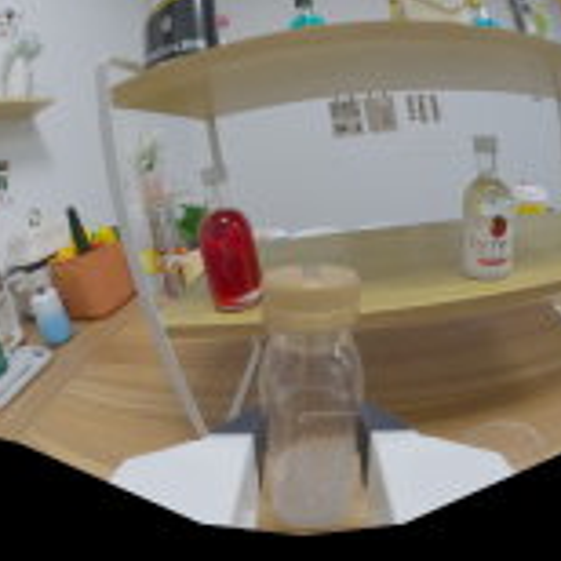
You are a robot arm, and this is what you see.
Prompt: camera to the tabletop at (114, 377) distance pls
(a) 58 millimetres
(b) 220 millimetres
(c) 113 millimetres
(d) 428 millimetres
Response: d

Prompt: What's the length of the vector from the two-tier wooden shelf at (424, 49) to the red bottle at (231, 256)?
(a) 283 millimetres
(b) 186 millimetres
(c) 80 millimetres
(d) 122 millimetres
Response: b

Prompt: Measure how far the pale-labelled bottle at (486, 216) and the tabletop at (114, 377) are from each other.
(a) 239 millimetres
(b) 503 millimetres
(c) 113 millimetres
(d) 1062 millimetres
Response: b

Prompt: What's the z-distance of the red bottle at (231, 256) from the camera?
(a) 206 millimetres
(b) 2147 millimetres
(c) 982 millimetres
(d) 449 millimetres
Response: a

Prompt: If I'm looking through this camera, how far away is the spot at pixel (489, 245)?
(a) 175 millimetres
(b) 748 millimetres
(c) 461 millimetres
(d) 284 millimetres
Response: a

Prompt: Depth reading at the pale-labelled bottle at (486, 216)?
(a) 170 millimetres
(b) 115 millimetres
(c) 52 millimetres
(d) 77 millimetres
Response: a

